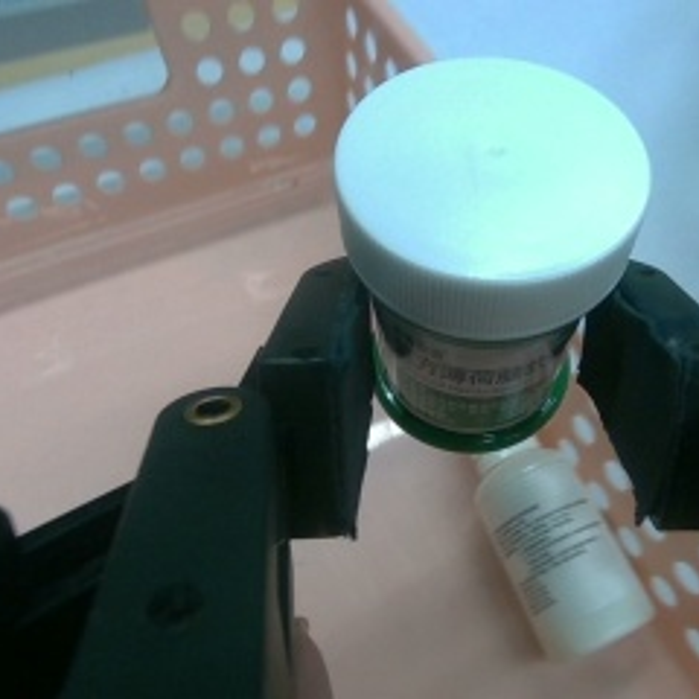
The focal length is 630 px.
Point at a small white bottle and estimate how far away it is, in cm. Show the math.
Pixel: (560, 554)
Edges: (505, 572), (607, 521)
Span in pixels = √((607 − 505)² + (572 − 521)²) = 114 px
Physical span ≈ 3.1 cm
Depth = focal length × physical span ÷ span in pixels = 630 × 3.1 ÷ 114 = 17.1 cm
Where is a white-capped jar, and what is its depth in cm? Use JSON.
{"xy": [487, 240], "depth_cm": 6.9}
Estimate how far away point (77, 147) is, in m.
0.211
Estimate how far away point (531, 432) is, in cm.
10.7
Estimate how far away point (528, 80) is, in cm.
8.3
